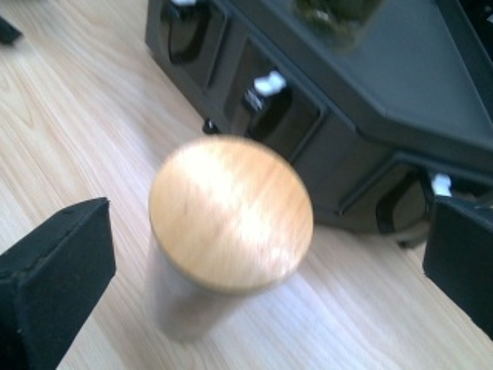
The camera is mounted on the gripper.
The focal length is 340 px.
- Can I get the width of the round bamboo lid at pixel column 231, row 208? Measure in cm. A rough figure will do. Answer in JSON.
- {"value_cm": 7}
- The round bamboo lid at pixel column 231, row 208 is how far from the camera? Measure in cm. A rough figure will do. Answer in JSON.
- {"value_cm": 13}
